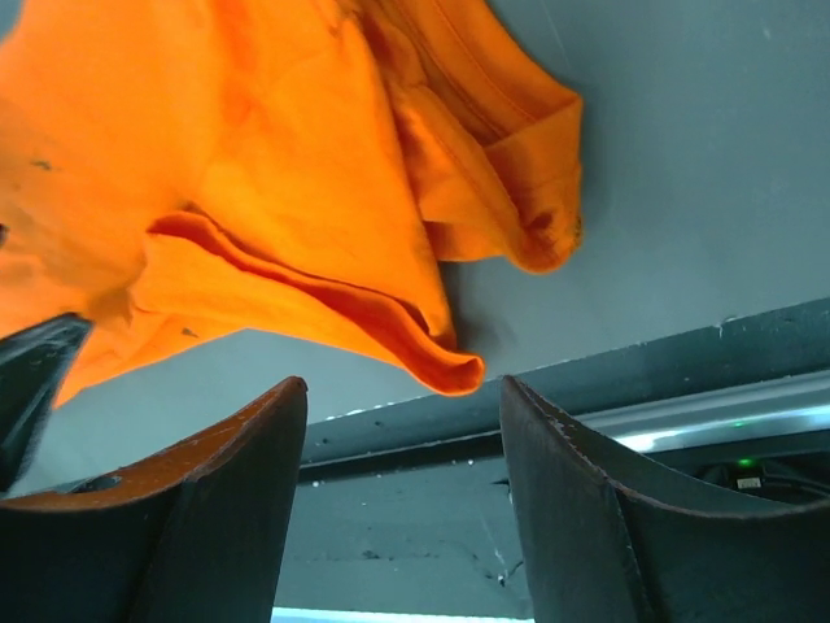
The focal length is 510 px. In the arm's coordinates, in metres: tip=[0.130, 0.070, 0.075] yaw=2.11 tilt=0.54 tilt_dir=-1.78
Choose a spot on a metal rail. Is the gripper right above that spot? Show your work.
Metal rail: pixel (700, 413)
Spot straight below the gripper: (473, 289)
Error right in the image ≈ 0.094 m
Error up in the image ≈ -0.039 m
Image right, in the arm's axes = (cos(yaw), sin(yaw)) = (cos(2.11), sin(2.11)) = (-0.513, 0.858)
Image up, in the arm's axes = (-sin(yaw), cos(yaw)) = (-0.858, -0.513)
Move = error right × image right + error up × image up = 0.094 × (-0.513, 0.858) + (-0.039) × (-0.858, -0.513) = (-0.015, 0.101) m
Goal = tip + move = (0.130, 0.070) + (-0.015, 0.101) = (0.115, 0.171) m
Distance to move = √((-0.015)² + 0.101²) = 0.102 m
Lined up (within 0.02 m)? 0.102 ≥ 0.02, so no
